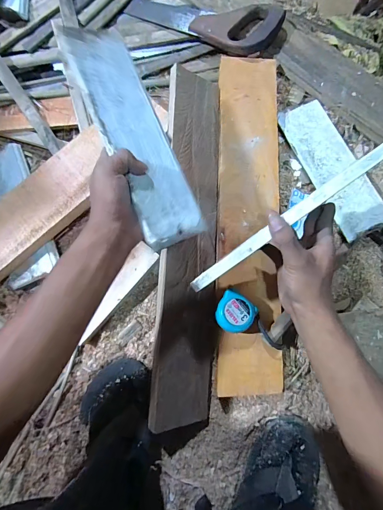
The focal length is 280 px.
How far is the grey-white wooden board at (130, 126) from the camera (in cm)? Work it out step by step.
Edges: (84, 28), (179, 242)
Physical size: about 27.4 cm
Size in pixels = sqrt((179 - 84)^2 + (242 - 28)^2) = 234 px
Distance = focal length * physical size / size in pixels = 280 * 27.4 / 234 = 32.8 cm
